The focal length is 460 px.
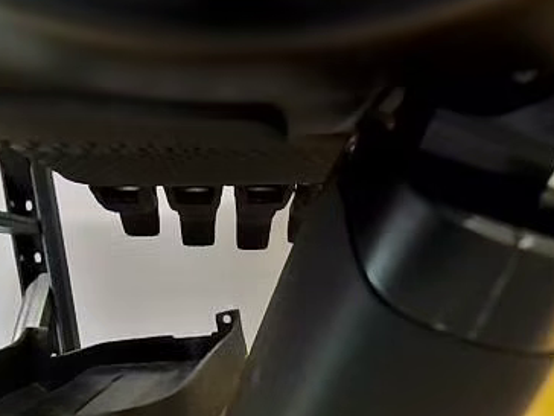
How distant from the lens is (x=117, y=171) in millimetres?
88

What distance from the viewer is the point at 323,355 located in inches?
2.38

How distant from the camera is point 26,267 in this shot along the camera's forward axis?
57.8cm

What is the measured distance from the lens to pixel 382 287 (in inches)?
2.21

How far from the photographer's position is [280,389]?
0.065 meters

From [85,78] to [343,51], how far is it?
29 millimetres

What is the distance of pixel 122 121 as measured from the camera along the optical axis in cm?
6.2

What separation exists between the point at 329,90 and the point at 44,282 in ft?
1.958

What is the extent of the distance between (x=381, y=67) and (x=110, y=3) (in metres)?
0.030

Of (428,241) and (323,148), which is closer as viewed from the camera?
(428,241)

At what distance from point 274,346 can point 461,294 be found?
0.088 ft

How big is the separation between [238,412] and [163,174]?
46 mm

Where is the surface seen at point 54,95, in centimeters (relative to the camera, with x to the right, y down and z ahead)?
(-2.7, -1.3, 5.5)

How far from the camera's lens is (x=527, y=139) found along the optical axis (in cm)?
5.7

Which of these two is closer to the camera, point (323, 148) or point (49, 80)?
point (49, 80)

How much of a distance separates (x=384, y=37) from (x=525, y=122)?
1.9 cm

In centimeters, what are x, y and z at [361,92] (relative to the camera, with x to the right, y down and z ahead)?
(1.0, -1.3, 5.9)

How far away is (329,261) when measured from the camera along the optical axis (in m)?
0.061

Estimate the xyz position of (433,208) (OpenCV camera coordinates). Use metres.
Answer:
(0.017, 0.000, 0.055)

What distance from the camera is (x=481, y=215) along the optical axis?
2.15 inches
